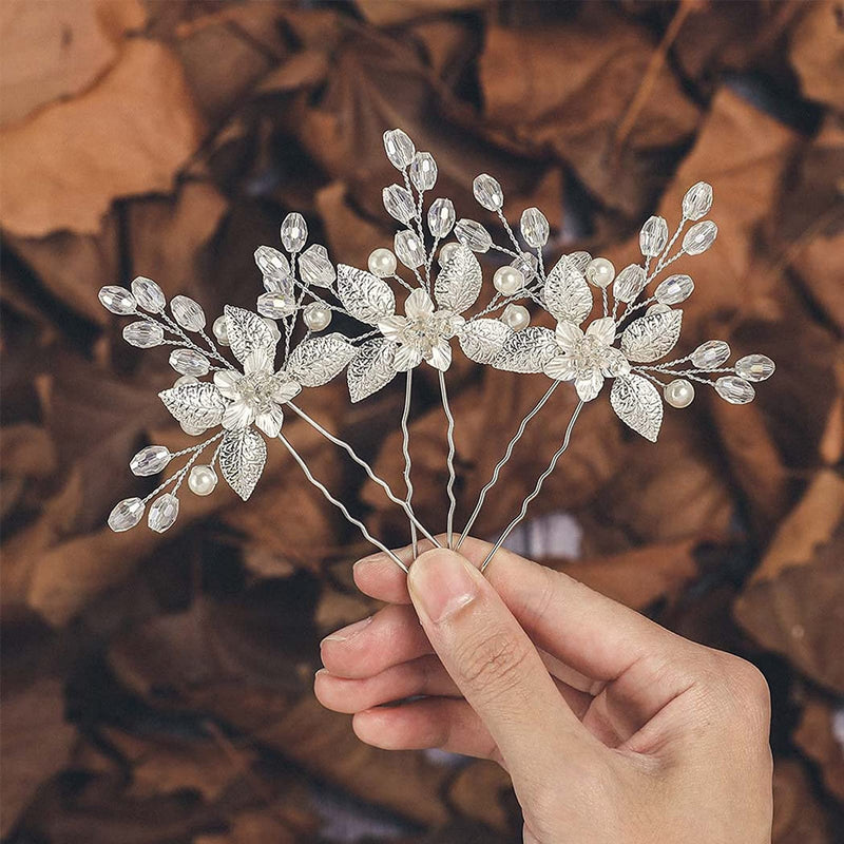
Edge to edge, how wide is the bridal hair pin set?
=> 115 mm or so.
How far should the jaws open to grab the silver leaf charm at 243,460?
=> Best guess: 10 mm.
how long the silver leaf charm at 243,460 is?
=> Probably 15 mm.
